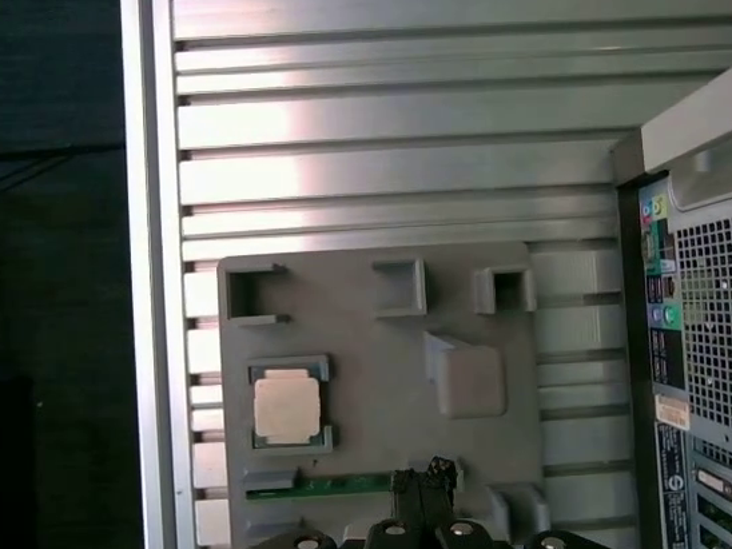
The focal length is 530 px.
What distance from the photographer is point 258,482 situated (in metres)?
0.34

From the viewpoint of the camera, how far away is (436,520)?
0.405 ft

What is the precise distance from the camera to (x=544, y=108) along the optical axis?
0.38 meters

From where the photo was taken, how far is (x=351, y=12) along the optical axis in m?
0.39

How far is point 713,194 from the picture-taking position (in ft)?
0.91

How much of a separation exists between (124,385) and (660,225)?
46.59 inches

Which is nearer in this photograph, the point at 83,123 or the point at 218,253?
the point at 218,253

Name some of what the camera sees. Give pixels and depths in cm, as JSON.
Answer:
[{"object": "cpu", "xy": [289, 405], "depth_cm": 35.0}, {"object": "gray holder", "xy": [359, 346], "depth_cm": 36.6}]

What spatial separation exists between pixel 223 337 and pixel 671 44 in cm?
38.4

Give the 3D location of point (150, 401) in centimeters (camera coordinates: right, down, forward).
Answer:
(-15.1, 8.9, 37.3)

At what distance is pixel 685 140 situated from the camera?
27.5cm

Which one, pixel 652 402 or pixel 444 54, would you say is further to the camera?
pixel 444 54

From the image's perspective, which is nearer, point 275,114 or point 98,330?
point 275,114

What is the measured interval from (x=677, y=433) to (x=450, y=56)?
1.006 feet

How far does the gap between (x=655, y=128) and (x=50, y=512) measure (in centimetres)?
140.8

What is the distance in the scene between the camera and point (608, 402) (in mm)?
367

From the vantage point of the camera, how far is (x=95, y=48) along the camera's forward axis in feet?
4.13

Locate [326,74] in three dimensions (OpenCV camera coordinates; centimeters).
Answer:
(-2.8, -14.4, 38.3)
